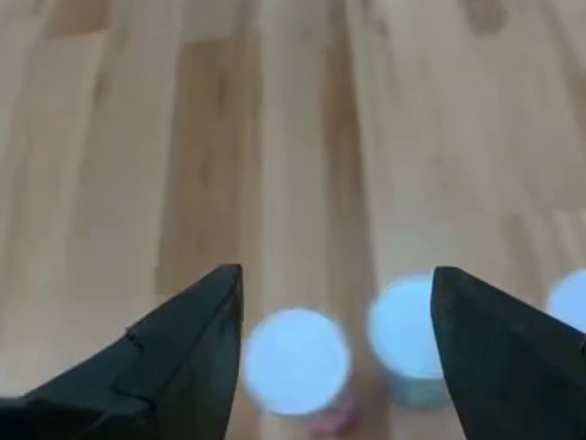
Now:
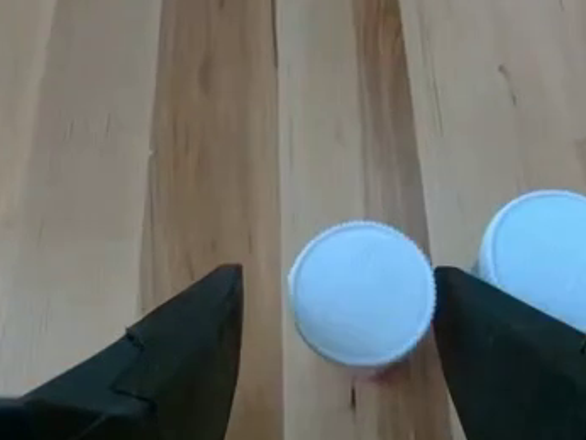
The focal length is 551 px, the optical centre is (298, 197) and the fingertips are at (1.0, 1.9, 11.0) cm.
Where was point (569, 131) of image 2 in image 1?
[492, 209]
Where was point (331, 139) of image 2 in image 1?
[302, 221]
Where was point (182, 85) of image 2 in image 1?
[185, 179]
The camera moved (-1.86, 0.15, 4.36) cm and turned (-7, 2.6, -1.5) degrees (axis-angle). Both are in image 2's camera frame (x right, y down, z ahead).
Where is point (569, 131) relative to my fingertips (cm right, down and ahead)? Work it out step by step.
In image 1: (492, 209)
Lens distortion: small
Corrected for the turn = (492, 209) rotated by (7, -2.6, 1.5) degrees = (466, 147)
Disparity in x = 466 − 569 = -103 px
Pixels from centre = 466 − 298 = 168 px
Depth = (focal length × move right − pixels from centre × move ahead) / disparity = (551 × (-1.86) − 168 × 4.36) / (-103) = (-1024.86 − 732.48) / (-103) = -1757.34 / (-103) = 17.1 cm
Right of the camera ≈ 8.6 cm
Down from the camera ≈ -2.1 cm
From the fingertips = (right, down, depth) − fingertips = (8.6, -2.1, 17.1) − (1.0, 1.9, 11.0) = (7.6, -4.0, 6.1) cm
Would closing now pinch that exact spot? no
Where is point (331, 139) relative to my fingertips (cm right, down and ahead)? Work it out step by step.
In image 1: (302, 221)
Lens distortion: small
Corrected for the turn = (302, 221) rotated by (7, -2.6, 1.5) degrees = (277, 153)
Disparity in x = 277 − 331 = -54 px
Pixels from centre = 277 − 298 = -21 px
Depth = (focal length × move right − pixels from centre × move ahead) / disparity = (551 × (-1.86) − (-21) × 4.36) / (-54) = (-1024.86 − (-91.56)) / (-54) = -933.3 / (-54) = 17.3 cm
Right of the camera = (x − centre x) × depth / focal length = (331 − 298) × 17.3 / 551 = 1.0 cm
Down from the camera = (y − centre y) × depth / focal length = (139 − 197) × 17.3 / 551 = -1.8 cm
From the fingertips = (right, down, depth) − fingertips = (1.0, -1.8, 17.3) − (1.0, 1.9, 11.0) = (0.0, -3.7, 6.3) cm
Would closing now pinch that exact spot? no
